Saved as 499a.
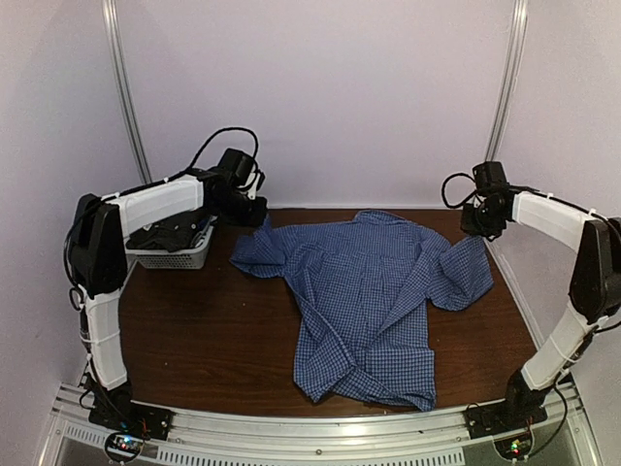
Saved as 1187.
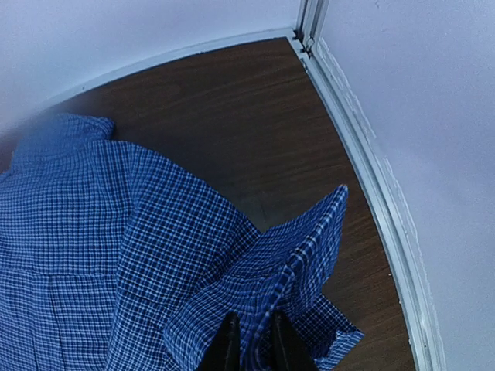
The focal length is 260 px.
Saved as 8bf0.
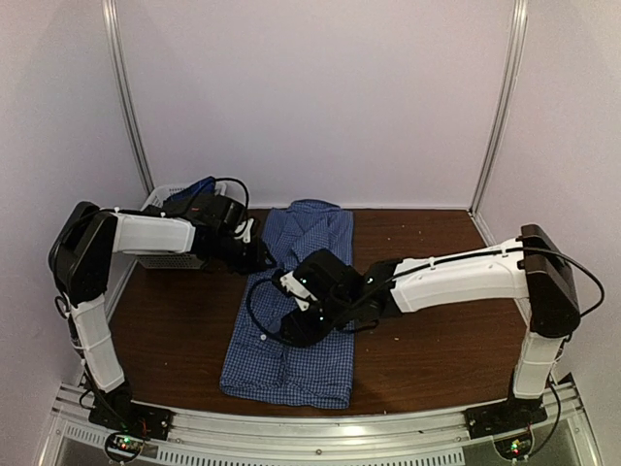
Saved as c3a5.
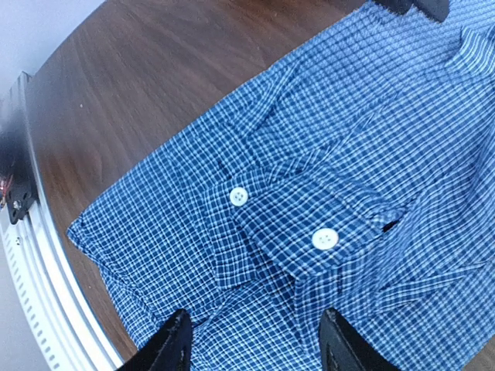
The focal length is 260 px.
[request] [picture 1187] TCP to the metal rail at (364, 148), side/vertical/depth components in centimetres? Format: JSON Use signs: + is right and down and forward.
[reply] {"right_cm": 13.9, "down_cm": -0.6, "forward_cm": 23.6}
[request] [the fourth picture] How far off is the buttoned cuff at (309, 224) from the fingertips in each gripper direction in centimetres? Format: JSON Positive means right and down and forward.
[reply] {"right_cm": 3.3, "down_cm": -0.4, "forward_cm": 6.7}
